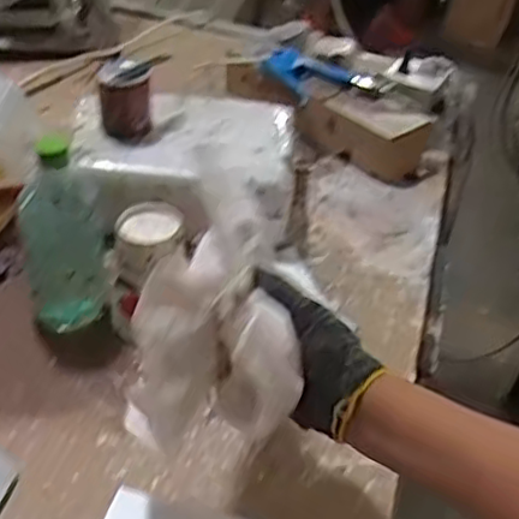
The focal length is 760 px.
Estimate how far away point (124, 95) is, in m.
0.864
